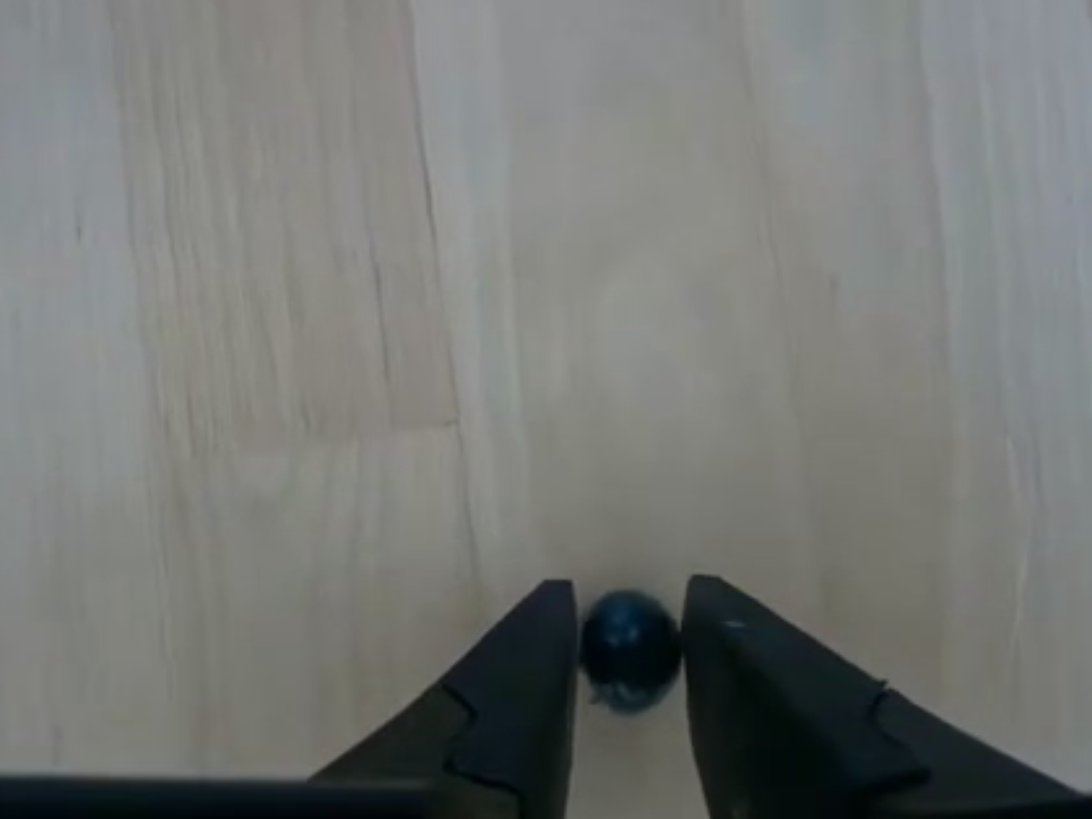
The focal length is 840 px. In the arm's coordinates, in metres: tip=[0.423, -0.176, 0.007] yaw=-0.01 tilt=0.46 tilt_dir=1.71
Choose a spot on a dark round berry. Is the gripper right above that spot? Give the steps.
Dark round berry: at (627, 646)
Where the gripper would land: (611, 620)
Offset right in the image ≈ 0.003 m
Offset up in the image ≈ -0.003 m
Image right, in the arm's axes = (cos(yaw), sin(yaw)) = (cos(-0.01), sin(-0.01)) = (1.000, -0.010)
Image up, in the arm's axes = (-sin(yaw), cos(yaw)) = (0.010, 1.000)
Move = offset right × image right + offset up × image up = 0.003 × (1.000, -0.010) + (-0.003) × (0.010, 1.000) = (0.003, -0.003) m
Goal = tip + move = (0.423, -0.176) + (0.003, -0.003) = (0.426, -0.179) m
Length of the move = √(0.003² + (-0.003)²) = 0.004 m
Lined up (within 0.02 m)? 0.004 < 0.02, so yes
